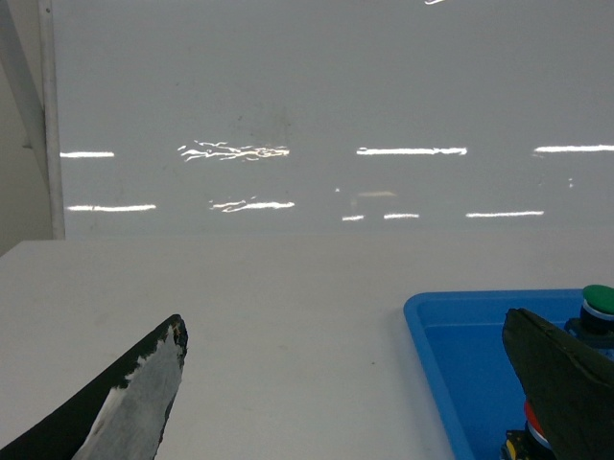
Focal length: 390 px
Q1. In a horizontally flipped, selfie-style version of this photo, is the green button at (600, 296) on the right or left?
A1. left

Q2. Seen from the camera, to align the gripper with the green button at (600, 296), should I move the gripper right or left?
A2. right

